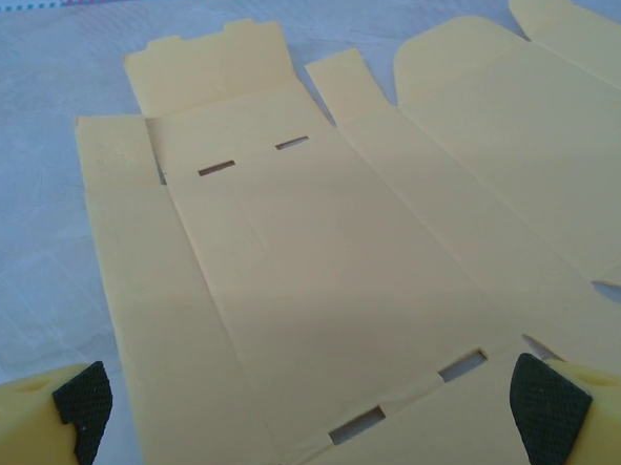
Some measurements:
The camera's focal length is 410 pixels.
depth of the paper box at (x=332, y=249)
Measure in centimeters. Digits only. 19
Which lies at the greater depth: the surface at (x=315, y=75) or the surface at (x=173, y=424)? surface at (x=315, y=75)
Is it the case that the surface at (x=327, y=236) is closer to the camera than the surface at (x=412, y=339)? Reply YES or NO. NO
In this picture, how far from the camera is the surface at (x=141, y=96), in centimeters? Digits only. 26
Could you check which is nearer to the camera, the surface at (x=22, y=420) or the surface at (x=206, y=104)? surface at (x=22, y=420)
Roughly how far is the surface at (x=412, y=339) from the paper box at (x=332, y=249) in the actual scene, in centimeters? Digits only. 5
